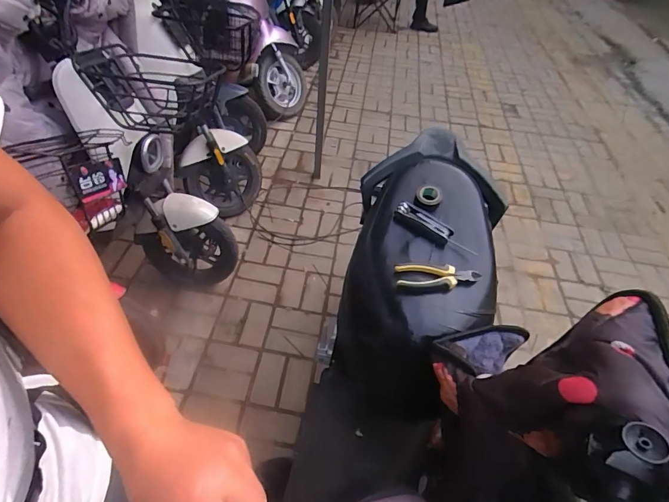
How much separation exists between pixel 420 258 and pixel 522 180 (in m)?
1.81

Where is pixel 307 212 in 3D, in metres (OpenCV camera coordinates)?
(-0.135, -0.193, 1.909)

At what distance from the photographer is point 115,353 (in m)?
0.29

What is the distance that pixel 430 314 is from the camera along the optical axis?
68.1cm

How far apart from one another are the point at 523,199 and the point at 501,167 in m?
0.33

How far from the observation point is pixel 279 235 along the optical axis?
1.78m

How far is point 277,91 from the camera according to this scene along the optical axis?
2.39 metres

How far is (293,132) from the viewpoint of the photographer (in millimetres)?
2395

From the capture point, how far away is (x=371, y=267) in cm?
76.8

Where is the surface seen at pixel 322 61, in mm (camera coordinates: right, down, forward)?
(-62, -938, 1905)

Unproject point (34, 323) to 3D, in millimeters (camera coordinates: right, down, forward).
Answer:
(-231, 55, 285)

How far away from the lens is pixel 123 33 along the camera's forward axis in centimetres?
122.2

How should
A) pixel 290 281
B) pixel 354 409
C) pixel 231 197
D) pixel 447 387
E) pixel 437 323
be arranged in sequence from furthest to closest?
pixel 231 197 → pixel 290 281 → pixel 354 409 → pixel 437 323 → pixel 447 387

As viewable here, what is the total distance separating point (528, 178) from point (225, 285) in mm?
1781

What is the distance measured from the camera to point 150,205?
124.8cm

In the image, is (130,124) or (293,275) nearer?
(130,124)

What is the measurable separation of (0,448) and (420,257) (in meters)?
0.64

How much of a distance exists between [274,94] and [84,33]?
52.27 inches

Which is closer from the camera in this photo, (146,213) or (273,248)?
(146,213)

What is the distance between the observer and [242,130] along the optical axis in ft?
6.64

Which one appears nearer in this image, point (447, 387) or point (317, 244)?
point (447, 387)

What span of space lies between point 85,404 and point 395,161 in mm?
788

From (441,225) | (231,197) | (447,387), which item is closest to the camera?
(447,387)
